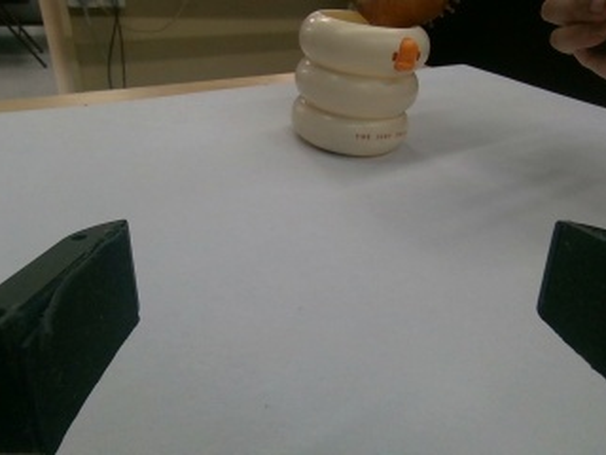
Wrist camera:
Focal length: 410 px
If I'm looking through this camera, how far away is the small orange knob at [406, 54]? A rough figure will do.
approx. 0.30 m
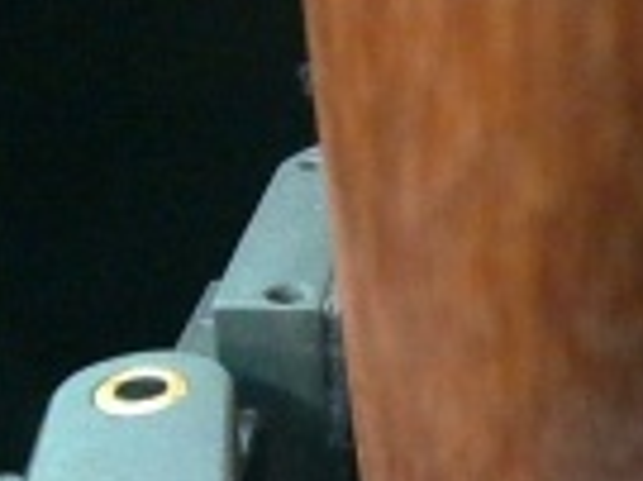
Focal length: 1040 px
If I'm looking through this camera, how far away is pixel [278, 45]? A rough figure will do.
approx. 1.30 m
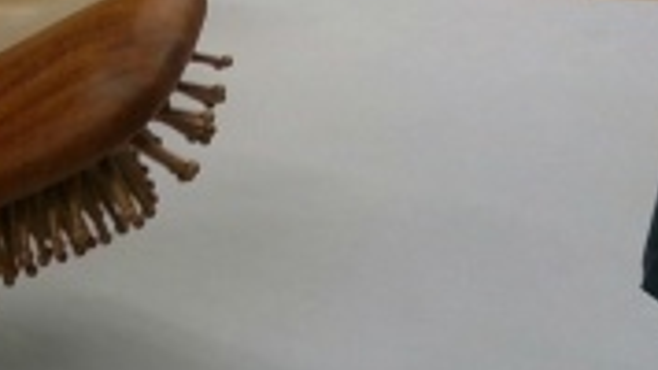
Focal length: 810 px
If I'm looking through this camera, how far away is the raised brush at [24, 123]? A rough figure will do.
approx. 0.16 m
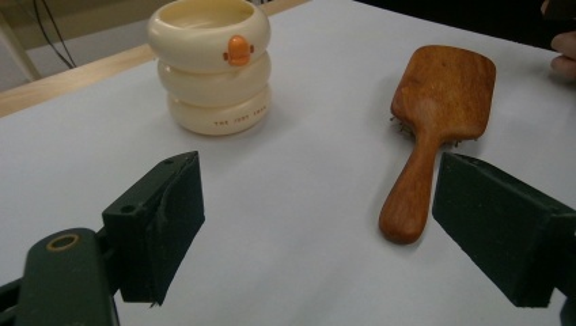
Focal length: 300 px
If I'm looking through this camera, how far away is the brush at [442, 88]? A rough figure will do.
approx. 0.27 m
